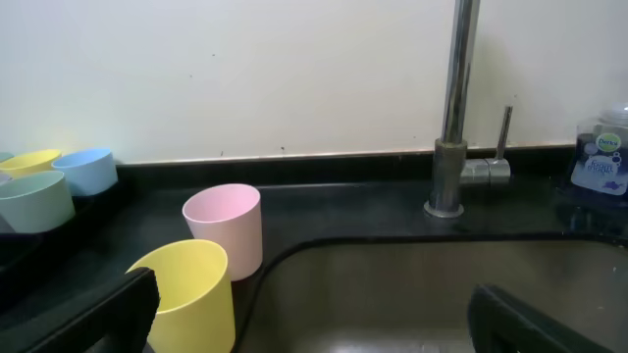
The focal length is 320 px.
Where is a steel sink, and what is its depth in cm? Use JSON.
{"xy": [412, 293], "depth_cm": 31.7}
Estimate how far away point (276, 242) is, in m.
0.392
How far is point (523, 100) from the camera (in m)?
0.468
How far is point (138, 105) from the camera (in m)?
0.498
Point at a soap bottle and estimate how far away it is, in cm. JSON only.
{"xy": [600, 156], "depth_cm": 40.3}
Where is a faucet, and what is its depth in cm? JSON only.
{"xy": [456, 108], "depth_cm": 37.2}
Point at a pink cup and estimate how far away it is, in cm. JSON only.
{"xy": [226, 230], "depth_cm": 29.4}
